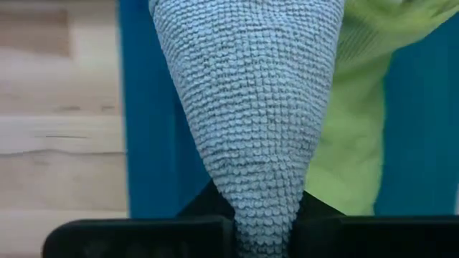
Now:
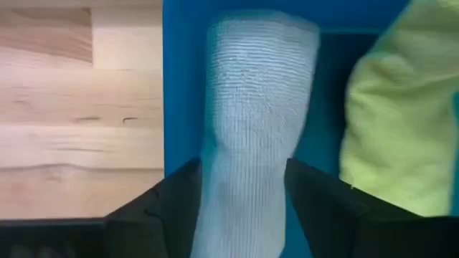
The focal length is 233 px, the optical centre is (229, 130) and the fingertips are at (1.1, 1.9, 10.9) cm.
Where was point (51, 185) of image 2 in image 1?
[42, 169]
